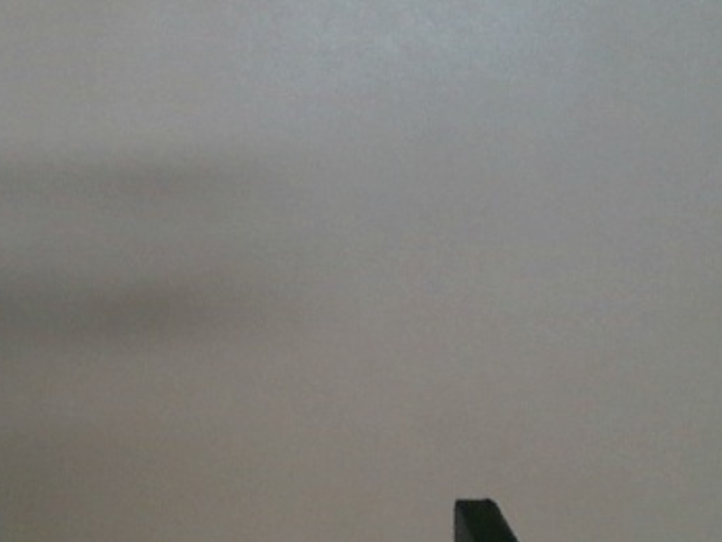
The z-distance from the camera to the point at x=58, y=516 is 61 cm.
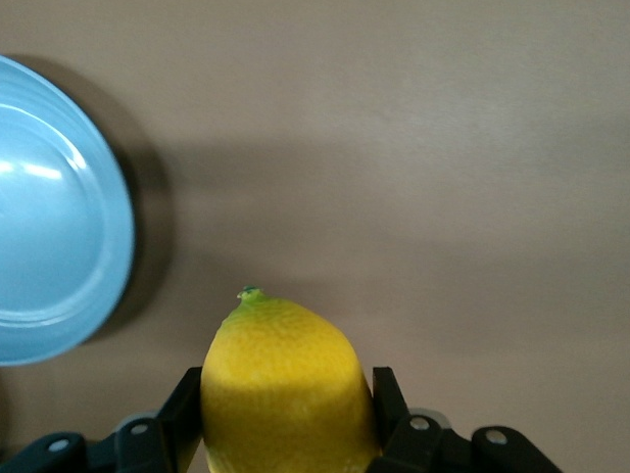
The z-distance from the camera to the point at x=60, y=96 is 22 cm.
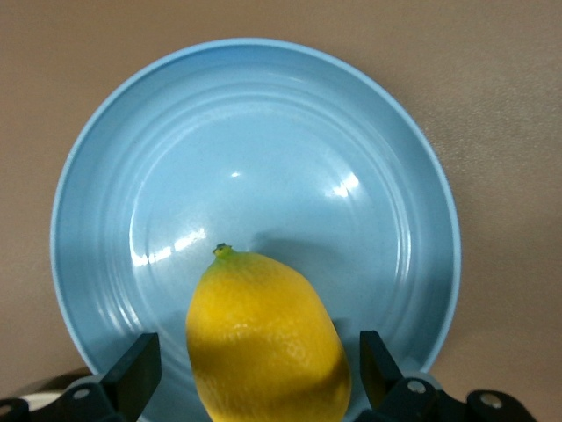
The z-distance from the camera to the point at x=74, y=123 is 20 cm.
